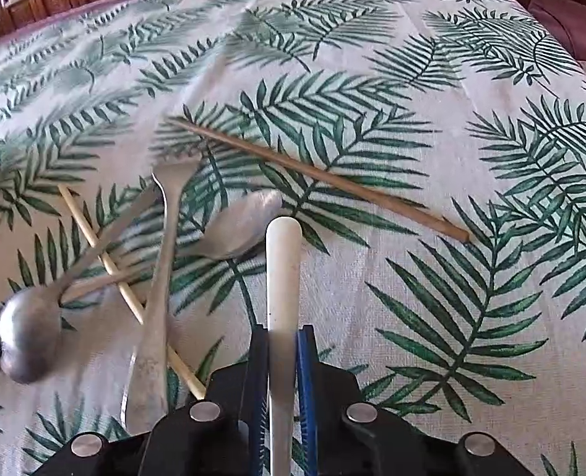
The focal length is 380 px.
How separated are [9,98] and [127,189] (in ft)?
1.050

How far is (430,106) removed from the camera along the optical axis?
0.235 meters

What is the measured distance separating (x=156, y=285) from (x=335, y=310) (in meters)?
0.082

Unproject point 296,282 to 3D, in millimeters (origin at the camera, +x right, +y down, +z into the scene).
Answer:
(1, 16, 134)

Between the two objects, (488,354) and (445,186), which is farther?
(445,186)

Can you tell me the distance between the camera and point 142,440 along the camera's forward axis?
0.072 meters

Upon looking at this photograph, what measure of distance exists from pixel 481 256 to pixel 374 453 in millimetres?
125

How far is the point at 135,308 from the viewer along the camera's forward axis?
161 mm

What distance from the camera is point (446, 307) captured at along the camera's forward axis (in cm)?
15.0

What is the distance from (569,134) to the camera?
0.211m

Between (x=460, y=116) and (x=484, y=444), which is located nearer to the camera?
(x=484, y=444)

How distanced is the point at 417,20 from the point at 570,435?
37.8cm

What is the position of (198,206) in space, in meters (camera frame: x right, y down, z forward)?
(-0.050, -0.017, 0.197)

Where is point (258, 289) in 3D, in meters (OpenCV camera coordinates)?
(-0.015, 0.022, 0.164)

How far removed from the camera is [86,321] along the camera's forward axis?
16.0cm

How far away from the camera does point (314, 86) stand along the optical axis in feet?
0.850

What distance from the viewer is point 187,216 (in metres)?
0.194

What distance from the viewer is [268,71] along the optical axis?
278 mm

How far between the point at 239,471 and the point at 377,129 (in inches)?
8.00

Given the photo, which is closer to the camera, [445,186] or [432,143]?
[445,186]

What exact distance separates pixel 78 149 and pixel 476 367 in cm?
28.4

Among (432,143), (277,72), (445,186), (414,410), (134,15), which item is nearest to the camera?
(414,410)

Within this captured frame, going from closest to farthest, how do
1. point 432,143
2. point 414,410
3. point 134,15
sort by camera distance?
point 414,410
point 432,143
point 134,15
